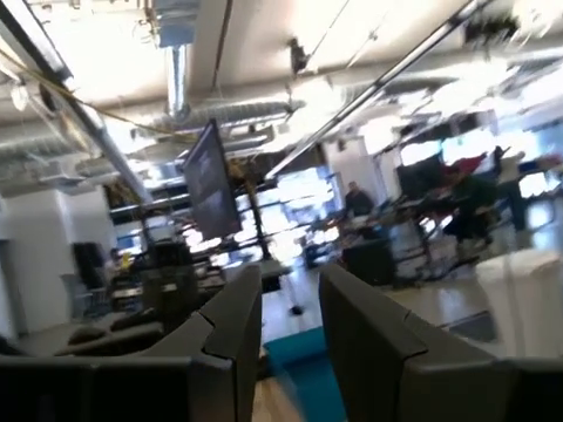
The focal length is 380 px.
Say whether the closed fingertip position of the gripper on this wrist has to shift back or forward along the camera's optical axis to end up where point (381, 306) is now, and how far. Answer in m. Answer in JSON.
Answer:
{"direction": "back", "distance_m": 0.031}

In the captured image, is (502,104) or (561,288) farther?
(502,104)

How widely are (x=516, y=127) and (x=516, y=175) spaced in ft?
2.77

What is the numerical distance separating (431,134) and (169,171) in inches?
140.43

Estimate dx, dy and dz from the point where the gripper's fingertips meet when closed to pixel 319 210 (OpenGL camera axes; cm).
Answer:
(50.4, 2.6, -512.8)

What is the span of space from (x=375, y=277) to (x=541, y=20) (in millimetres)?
3285

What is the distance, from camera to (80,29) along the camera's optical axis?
2.73 m

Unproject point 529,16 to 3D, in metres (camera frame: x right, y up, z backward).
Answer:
(2.589, 2.033, -4.121)

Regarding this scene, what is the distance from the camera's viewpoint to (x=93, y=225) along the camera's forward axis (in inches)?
197.05

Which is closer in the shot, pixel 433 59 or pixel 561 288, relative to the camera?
pixel 561 288

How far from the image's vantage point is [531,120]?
188.75 inches

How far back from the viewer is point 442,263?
459.7 centimetres

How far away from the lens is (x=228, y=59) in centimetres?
386.3

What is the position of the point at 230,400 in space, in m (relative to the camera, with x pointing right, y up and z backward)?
(-0.008, -0.028, -0.056)

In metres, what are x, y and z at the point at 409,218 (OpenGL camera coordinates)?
(1.581, -0.096, -4.808)

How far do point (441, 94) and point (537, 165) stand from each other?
1563 mm

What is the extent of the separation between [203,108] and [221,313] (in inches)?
180.47

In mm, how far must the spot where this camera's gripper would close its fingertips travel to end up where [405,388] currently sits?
53

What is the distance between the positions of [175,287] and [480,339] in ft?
8.62

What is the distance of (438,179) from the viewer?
4661mm

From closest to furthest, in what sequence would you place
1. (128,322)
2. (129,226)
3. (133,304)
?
1. (133,304)
2. (128,322)
3. (129,226)

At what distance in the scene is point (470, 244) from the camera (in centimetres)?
447.5

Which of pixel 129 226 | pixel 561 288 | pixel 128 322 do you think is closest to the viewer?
pixel 128 322

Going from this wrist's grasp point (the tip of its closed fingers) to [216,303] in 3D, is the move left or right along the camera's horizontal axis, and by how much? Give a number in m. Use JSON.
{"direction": "left", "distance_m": 0.017}

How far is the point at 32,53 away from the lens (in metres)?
2.42

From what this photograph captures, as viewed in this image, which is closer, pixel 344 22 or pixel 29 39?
pixel 29 39

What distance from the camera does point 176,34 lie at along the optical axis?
2.76 meters
